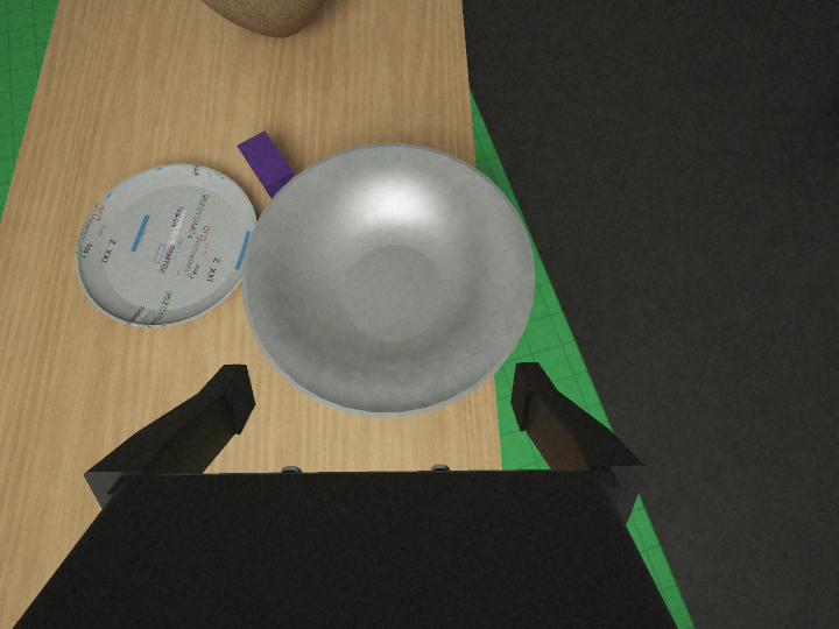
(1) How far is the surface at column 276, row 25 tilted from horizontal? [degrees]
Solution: roughly 58°
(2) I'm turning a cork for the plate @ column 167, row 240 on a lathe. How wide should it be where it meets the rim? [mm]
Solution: roughly 141 mm
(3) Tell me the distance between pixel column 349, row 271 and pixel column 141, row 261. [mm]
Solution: roughly 171 mm
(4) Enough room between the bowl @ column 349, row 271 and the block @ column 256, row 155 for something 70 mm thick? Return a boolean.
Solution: false
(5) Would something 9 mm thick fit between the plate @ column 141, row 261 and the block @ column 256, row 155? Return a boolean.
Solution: true
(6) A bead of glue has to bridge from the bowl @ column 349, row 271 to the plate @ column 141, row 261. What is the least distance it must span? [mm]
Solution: roughly 34 mm
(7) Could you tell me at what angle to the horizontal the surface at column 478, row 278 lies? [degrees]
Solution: roughly 36°
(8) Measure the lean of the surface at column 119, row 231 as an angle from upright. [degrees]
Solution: roughly 90°
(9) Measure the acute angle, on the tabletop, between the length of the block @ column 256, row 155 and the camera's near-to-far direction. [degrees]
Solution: roughly 35°
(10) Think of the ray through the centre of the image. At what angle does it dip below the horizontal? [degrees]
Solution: roughly 74°
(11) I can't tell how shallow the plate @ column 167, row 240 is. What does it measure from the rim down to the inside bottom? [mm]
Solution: roughly 8 mm
